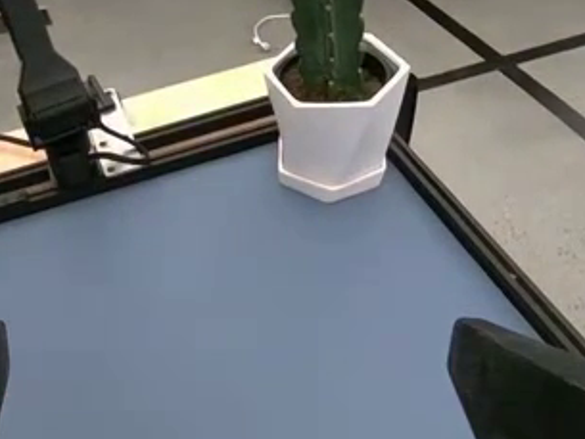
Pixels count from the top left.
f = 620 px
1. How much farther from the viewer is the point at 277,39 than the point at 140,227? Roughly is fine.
around 1.97 metres
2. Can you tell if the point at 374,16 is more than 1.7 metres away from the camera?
yes
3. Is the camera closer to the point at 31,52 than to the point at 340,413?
no
